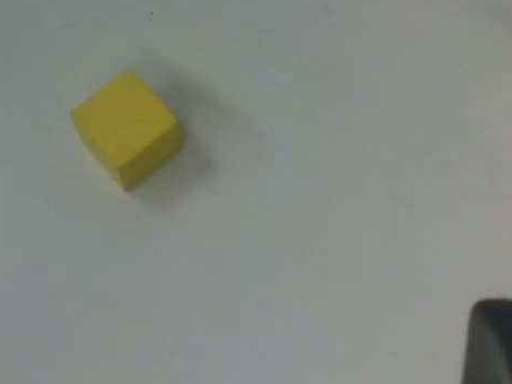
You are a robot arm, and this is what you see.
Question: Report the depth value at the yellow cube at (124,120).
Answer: In this image, the depth of the yellow cube at (124,120) is roughly 44.4 cm.

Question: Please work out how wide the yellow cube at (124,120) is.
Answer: In reality, the yellow cube at (124,120) is 3.8 cm wide.

